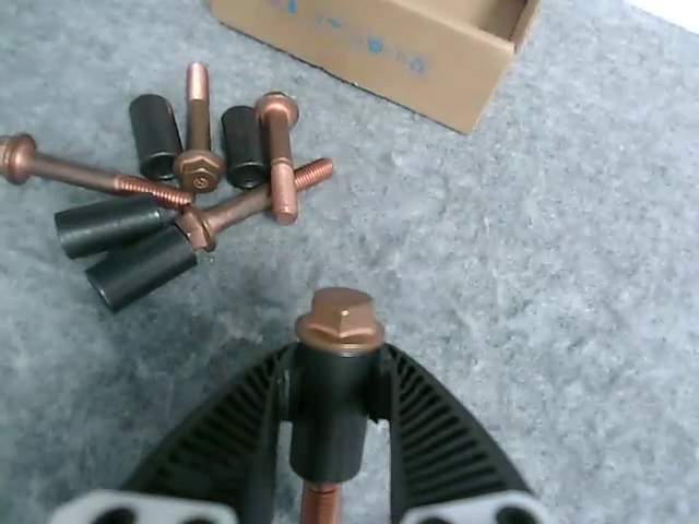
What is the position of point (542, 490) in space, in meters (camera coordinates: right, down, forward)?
(0.062, 0.079, 0.171)

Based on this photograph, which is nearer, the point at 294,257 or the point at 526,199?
the point at 294,257

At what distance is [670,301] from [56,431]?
0.248m

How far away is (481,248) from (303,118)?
0.346ft

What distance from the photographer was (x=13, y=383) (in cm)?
15.5

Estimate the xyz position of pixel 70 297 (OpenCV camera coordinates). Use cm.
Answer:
(-10.2, 1.2, 17.3)

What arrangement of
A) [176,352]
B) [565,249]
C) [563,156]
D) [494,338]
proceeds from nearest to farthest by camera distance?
1. [176,352]
2. [494,338]
3. [565,249]
4. [563,156]

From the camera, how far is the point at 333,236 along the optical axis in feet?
0.682

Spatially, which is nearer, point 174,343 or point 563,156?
point 174,343

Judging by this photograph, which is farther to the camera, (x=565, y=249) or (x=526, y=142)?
(x=526, y=142)

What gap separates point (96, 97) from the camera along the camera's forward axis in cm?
22.0

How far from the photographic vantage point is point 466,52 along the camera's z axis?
8.52 inches

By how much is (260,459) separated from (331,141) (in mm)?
176

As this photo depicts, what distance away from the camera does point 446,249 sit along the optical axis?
21.6 cm

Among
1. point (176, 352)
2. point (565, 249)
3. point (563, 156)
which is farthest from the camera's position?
point (563, 156)

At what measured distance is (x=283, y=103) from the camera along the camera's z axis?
0.222m

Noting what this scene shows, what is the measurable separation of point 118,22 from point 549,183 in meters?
0.232

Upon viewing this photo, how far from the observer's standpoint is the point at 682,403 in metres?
0.200

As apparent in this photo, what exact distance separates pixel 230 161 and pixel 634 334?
0.186m

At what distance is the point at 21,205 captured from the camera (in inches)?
7.35

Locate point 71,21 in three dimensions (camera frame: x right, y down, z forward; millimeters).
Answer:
(-143, -119, 242)

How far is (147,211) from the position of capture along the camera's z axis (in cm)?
18.2

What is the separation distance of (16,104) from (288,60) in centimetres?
12.5
